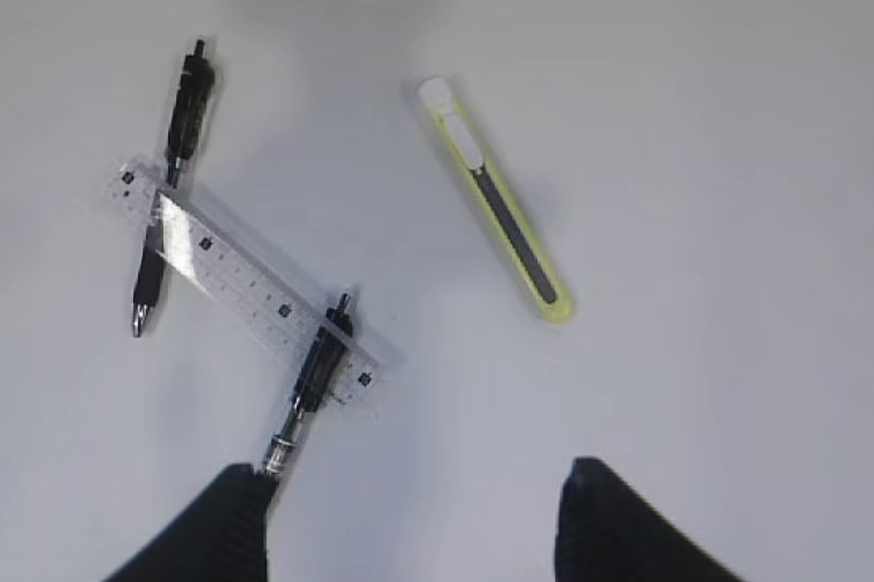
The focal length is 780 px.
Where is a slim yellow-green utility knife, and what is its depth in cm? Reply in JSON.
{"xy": [509, 224], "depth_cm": 35.9}
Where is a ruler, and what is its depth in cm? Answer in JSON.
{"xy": [210, 259], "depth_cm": 37.0}
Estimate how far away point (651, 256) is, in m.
0.360
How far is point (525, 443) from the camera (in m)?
0.362
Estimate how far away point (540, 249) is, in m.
0.361
